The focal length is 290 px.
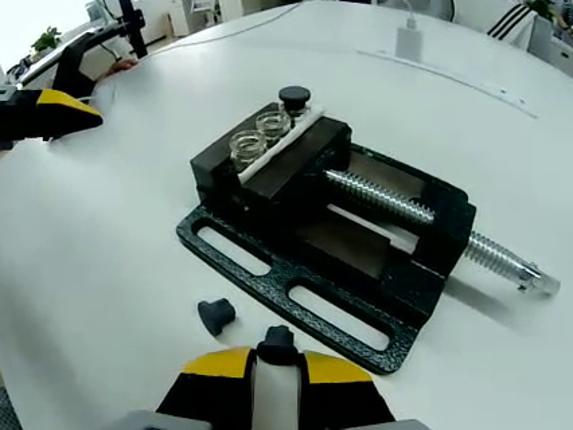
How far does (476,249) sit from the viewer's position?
113 millimetres

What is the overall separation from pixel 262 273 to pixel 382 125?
0.169m

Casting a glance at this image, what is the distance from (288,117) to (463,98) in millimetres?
247

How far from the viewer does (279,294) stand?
0.137 metres

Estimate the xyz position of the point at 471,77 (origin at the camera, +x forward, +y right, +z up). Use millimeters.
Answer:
(311, 268, 195)

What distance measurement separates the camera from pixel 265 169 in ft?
0.465

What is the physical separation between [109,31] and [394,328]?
29.71 inches

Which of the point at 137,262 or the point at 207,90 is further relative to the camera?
the point at 207,90

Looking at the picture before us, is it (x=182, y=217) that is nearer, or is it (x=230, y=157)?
(x=230, y=157)

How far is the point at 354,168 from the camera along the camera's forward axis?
16.5cm

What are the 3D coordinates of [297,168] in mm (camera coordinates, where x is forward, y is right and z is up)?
(140, 6, 23)

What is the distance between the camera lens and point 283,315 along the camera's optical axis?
0.440 ft

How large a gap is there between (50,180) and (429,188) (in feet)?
1.179

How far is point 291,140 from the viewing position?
0.499ft

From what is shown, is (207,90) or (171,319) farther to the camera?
(207,90)

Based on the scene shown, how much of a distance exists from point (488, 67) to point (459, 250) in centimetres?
44.8

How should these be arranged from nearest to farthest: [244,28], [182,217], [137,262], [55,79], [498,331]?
1. [498,331]
2. [137,262]
3. [182,217]
4. [55,79]
5. [244,28]

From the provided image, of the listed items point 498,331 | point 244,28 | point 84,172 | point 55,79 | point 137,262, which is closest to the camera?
point 498,331

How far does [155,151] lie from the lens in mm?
240

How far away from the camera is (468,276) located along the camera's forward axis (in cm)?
13.6

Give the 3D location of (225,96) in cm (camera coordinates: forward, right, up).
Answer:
(29.9, -6.8, 13.6)

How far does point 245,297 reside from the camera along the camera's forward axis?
14.3 cm

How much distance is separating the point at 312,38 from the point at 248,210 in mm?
431
